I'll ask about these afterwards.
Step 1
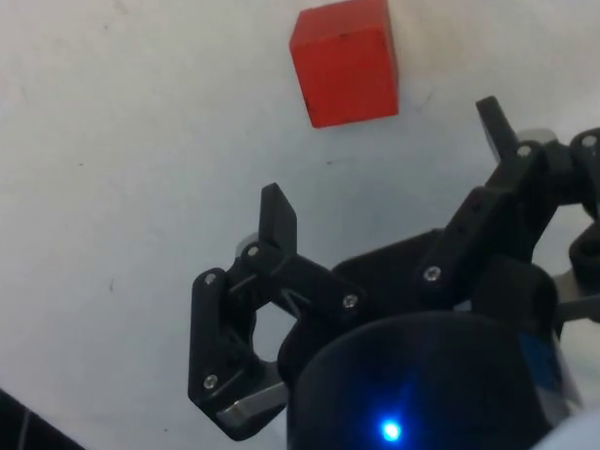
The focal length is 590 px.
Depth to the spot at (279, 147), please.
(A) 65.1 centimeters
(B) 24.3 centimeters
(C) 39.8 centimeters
C
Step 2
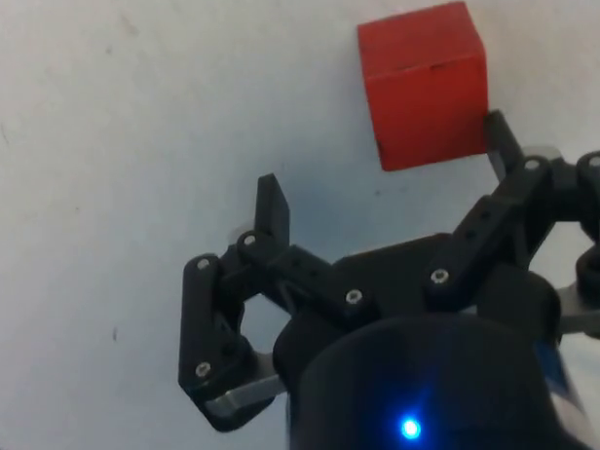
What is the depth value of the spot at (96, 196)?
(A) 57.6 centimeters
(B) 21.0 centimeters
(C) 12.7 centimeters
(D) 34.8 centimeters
D
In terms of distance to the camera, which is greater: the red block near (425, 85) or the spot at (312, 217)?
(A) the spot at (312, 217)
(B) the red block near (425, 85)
A
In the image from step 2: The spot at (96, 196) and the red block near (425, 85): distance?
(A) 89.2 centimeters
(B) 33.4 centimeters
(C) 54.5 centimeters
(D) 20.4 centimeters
D
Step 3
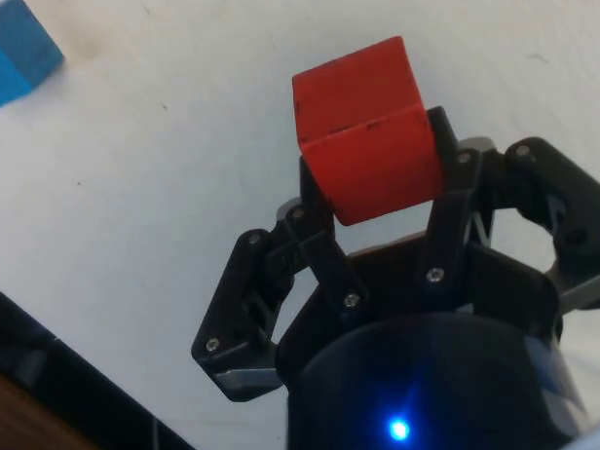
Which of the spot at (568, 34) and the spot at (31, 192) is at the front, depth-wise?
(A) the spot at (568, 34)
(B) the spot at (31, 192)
A
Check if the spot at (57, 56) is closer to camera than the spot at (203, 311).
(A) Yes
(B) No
A
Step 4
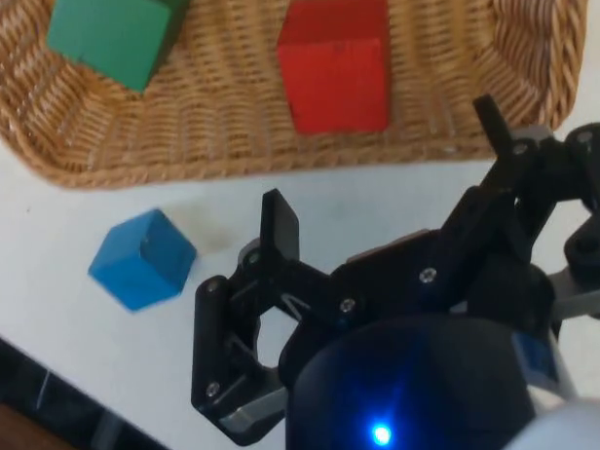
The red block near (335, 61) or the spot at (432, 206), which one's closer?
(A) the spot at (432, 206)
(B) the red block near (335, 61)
B
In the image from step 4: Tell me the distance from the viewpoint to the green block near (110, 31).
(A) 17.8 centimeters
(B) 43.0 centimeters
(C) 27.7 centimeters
C
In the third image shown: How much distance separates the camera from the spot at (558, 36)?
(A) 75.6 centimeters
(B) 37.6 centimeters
B
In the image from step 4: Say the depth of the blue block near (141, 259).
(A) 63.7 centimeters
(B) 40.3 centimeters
B
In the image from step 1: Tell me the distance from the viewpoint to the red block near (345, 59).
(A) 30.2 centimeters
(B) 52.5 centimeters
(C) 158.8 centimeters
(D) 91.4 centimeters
A
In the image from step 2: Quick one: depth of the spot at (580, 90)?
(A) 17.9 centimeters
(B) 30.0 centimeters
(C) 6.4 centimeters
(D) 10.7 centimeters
B
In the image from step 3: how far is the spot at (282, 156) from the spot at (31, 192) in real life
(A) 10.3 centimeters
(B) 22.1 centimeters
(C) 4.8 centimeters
B
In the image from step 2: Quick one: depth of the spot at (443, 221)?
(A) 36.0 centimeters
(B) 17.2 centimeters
A
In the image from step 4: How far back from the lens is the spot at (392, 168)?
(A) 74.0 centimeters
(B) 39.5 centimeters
B
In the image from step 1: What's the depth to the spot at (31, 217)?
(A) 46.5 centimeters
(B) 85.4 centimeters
A
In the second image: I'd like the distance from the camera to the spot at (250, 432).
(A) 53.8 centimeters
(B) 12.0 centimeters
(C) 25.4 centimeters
A
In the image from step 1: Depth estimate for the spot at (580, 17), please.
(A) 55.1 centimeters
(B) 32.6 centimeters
B
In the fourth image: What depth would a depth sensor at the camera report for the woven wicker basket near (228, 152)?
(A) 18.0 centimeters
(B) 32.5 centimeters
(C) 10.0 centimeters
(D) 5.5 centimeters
B
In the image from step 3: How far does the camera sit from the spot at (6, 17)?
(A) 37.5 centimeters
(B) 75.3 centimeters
A
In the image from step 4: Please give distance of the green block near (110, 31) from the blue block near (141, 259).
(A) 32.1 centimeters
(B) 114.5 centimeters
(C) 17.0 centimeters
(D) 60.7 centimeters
C
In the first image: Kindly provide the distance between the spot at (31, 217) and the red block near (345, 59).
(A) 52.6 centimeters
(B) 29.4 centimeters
B
